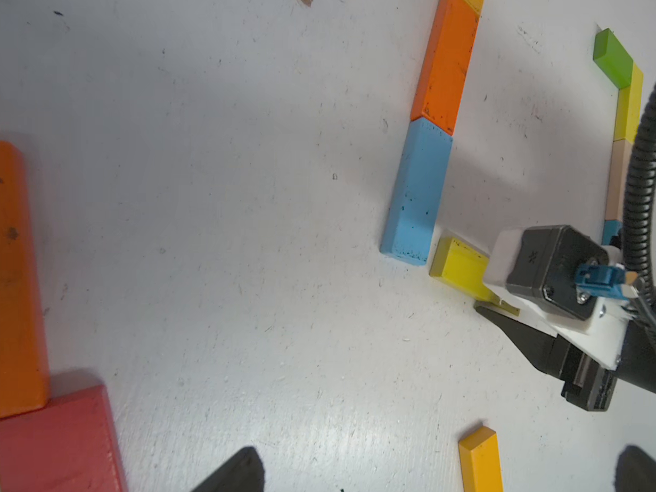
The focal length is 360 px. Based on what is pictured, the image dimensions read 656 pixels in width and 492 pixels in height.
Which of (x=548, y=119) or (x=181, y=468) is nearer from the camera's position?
(x=181, y=468)

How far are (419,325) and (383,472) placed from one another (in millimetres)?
92

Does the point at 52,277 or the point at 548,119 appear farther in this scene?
the point at 548,119

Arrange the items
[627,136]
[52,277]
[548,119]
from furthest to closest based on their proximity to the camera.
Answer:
[627,136] > [548,119] > [52,277]

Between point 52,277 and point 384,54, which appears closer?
point 52,277

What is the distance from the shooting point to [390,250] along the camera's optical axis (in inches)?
8.67

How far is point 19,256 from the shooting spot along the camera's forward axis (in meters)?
0.162

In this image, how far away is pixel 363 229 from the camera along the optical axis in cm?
22.7

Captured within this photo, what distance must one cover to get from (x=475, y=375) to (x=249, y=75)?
24.4cm

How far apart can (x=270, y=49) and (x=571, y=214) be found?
30.3 cm

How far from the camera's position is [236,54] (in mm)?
198

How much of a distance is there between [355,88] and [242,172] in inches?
3.33

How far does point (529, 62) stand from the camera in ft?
0.950

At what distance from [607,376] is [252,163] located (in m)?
0.224

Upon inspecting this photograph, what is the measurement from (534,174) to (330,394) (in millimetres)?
248

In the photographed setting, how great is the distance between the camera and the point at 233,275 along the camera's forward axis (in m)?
0.198

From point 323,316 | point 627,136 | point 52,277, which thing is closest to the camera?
point 52,277

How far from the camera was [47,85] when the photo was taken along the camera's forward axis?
0.568ft

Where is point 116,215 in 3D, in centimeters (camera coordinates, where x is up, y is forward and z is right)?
(1.2, 18.0, -8.5)

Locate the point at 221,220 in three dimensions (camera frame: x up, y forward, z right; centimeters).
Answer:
(1.2, 19.6, -4.9)

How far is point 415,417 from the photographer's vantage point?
0.242 metres

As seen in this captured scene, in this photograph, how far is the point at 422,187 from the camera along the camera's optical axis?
0.227m

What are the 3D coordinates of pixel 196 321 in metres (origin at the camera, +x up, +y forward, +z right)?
(-0.034, 0.192, -0.059)
